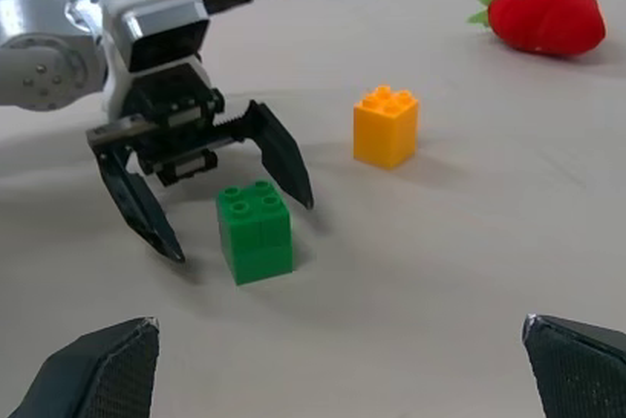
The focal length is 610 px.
### Quick check: width of the yellow-orange cube at column 386, row 117? Give it in inches.
1.6 inches

### depth of the green cube at column 253, row 213
Give it in inches.
11.5 inches

### Depth to the yellow-orange cube at column 386, row 117, please. Give it in inches.
14.4 inches

